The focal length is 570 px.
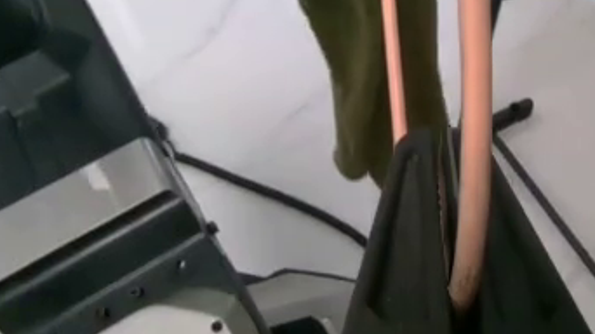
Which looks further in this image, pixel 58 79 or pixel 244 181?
pixel 244 181

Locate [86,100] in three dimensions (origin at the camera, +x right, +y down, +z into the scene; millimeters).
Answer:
(-163, -53, 476)

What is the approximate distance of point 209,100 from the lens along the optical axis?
4.625 feet

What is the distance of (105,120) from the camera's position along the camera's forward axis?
46.7 cm

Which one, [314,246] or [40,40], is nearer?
[40,40]

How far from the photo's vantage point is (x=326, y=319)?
0.863 meters

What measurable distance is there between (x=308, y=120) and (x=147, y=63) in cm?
45.2

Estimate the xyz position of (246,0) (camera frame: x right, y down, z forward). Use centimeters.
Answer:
(-13.0, -44.6, 154.8)

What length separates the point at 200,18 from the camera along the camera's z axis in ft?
5.041

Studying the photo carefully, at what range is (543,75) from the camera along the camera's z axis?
4.367 feet

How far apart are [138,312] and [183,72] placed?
1124 millimetres

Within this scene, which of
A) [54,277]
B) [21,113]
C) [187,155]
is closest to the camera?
[54,277]

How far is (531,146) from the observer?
1241 mm

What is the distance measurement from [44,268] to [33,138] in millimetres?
106

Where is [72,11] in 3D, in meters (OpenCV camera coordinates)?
(-0.190, -0.134, 0.518)

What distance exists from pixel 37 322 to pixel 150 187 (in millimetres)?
118

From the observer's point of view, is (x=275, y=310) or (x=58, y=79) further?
(x=275, y=310)

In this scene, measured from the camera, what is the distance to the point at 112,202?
427 mm

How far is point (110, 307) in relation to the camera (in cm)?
41.7

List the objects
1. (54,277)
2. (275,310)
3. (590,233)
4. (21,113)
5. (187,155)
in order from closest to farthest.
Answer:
(54,277)
(21,113)
(275,310)
(590,233)
(187,155)

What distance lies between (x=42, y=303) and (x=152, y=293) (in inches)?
2.85

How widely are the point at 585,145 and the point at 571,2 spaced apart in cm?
45.1

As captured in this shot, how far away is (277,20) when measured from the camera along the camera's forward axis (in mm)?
1502
